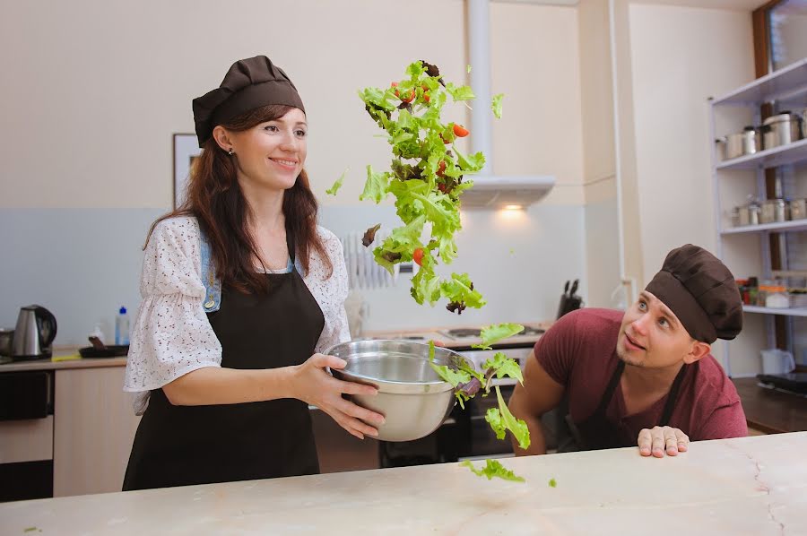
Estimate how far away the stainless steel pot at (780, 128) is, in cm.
249.8
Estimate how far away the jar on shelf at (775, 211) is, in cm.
260.5
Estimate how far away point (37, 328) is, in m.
2.508
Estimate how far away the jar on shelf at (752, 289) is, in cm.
275.0
